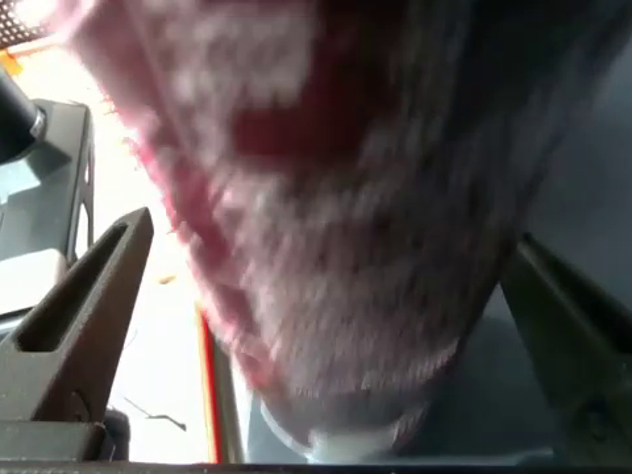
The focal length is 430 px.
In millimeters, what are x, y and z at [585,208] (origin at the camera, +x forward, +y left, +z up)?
(209, -125, 13)

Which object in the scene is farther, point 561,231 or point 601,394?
point 561,231

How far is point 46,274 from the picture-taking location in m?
0.32

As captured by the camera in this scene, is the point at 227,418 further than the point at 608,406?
Yes

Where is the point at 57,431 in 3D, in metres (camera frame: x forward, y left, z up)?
(0.061, 0.038, -0.029)

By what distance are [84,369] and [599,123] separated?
0.883 ft

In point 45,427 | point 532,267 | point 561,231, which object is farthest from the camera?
point 561,231

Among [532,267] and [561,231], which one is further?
[561,231]

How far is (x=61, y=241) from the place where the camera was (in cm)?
34.3

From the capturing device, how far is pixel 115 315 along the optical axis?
0.305 feet

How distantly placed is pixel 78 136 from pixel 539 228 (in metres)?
0.41

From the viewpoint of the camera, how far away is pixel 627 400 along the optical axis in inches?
2.95

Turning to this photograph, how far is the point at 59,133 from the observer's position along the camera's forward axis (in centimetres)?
41.2

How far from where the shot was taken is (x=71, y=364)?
7.5 cm

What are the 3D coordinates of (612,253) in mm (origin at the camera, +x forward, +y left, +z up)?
(192, -127, -7)

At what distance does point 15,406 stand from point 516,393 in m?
0.16

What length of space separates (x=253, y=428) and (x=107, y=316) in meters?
0.09

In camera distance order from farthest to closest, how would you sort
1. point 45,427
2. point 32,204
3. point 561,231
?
point 32,204
point 561,231
point 45,427

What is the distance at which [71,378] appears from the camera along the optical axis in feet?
0.25

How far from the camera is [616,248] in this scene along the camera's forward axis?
0.637 ft

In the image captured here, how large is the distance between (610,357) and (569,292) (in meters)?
0.01

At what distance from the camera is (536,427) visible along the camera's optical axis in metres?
0.15

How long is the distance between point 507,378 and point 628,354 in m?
0.09
